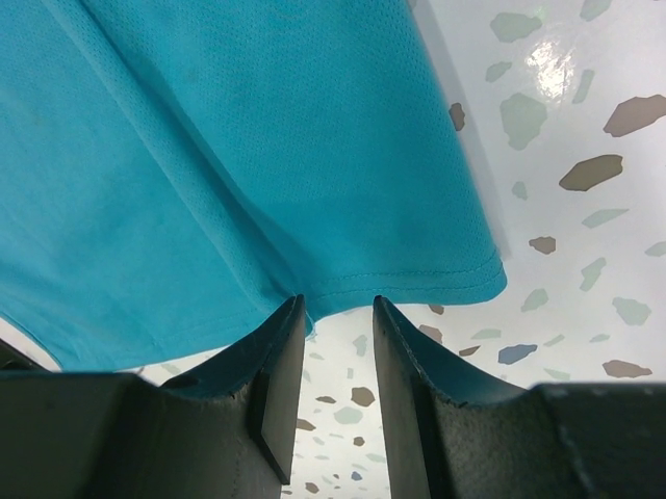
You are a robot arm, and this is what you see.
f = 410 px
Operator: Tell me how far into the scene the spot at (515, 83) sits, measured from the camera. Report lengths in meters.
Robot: In this image, the depth of the spot at (515, 83) is roughly 0.134 m.
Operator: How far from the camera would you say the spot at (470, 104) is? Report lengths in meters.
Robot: Relative to the camera, the spot at (470, 104) sits at a depth of 0.141 m.
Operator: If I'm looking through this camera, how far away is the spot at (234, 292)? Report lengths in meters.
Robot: The range from the camera to the spot at (234, 292) is 0.221 m.
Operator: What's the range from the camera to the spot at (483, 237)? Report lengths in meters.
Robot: The distance between the lens and the spot at (483, 237) is 0.159 m.
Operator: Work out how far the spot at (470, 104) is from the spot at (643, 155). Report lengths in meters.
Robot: The spot at (470, 104) and the spot at (643, 155) are 0.063 m apart.
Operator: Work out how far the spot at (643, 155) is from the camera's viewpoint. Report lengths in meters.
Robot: The spot at (643, 155) lies at roughly 0.140 m from the camera.
